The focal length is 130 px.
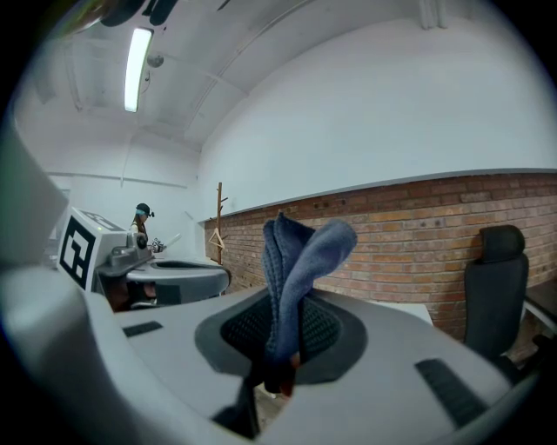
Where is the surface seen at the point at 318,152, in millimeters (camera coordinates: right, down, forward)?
(232, -441, 759)

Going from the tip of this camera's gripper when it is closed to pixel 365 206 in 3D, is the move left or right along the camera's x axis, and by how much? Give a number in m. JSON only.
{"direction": "right", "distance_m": 0.505}

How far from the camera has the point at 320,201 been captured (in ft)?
2.96

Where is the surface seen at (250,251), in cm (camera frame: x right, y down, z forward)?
(-35.3, 32.6, 141.0)

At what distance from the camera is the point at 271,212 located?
1.21m

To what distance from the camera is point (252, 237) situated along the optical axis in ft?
4.55

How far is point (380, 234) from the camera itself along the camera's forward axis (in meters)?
0.65

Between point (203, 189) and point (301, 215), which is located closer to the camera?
point (301, 215)

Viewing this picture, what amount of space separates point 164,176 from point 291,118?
2665 millimetres

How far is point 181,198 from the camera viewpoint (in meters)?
2.25

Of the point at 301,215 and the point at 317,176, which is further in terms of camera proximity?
the point at 301,215

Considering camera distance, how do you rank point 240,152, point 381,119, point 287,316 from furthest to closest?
1. point 240,152
2. point 381,119
3. point 287,316

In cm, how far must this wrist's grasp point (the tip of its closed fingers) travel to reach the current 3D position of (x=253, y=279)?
142.1

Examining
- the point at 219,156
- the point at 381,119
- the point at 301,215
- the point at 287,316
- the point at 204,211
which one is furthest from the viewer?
the point at 204,211

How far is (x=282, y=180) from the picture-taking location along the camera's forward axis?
3.097ft

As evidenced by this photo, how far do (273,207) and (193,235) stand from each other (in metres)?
2.10

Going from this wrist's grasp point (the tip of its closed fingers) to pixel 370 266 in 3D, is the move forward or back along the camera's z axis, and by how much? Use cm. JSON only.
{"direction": "forward", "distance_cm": 57.1}

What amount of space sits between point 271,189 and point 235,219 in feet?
2.77

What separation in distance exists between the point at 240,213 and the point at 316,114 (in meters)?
1.27

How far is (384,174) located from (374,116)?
35.7 cm

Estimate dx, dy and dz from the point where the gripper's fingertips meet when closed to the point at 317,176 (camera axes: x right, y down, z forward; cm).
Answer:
(22.1, -33.1, 66.1)

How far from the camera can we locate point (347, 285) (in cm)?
75.3

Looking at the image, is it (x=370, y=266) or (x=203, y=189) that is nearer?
(x=370, y=266)

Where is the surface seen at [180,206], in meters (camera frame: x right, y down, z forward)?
(-2.024, -0.315, 2.235)

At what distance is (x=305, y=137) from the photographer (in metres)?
0.82

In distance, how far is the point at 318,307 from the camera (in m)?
0.07

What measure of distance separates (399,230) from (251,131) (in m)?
1.56
